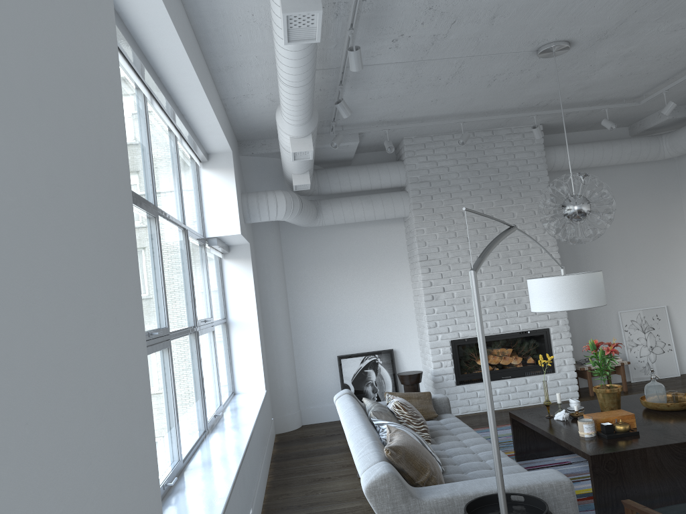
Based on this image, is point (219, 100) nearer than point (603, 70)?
Yes

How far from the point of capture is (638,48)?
4874 millimetres

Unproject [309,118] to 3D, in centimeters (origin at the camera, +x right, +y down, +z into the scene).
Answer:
(-24, -98, 420)

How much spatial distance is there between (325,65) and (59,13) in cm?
326

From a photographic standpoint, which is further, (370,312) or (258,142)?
(370,312)

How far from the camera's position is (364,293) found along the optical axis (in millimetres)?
7293

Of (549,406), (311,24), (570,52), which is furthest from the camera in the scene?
(570,52)

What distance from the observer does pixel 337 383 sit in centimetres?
720

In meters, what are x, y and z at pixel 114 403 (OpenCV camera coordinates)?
(-0.55, 0.35, 1.43)

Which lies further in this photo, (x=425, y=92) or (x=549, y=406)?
(x=425, y=92)

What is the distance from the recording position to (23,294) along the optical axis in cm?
102

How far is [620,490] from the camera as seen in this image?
3467 millimetres

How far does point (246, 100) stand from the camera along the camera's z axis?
16.5ft

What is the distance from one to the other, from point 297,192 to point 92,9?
16.6 feet

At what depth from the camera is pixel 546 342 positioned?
6.82 meters

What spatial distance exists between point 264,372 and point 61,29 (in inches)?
208

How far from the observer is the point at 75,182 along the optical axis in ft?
4.36

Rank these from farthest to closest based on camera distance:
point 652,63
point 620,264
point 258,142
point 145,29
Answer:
point 620,264 > point 258,142 > point 652,63 > point 145,29

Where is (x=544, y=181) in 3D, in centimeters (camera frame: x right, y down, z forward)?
(236, -88, 694)

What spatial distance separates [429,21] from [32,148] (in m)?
3.31

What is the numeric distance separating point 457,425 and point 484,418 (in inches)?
78.1

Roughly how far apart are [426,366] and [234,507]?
4.22m

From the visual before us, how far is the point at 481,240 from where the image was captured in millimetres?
6849
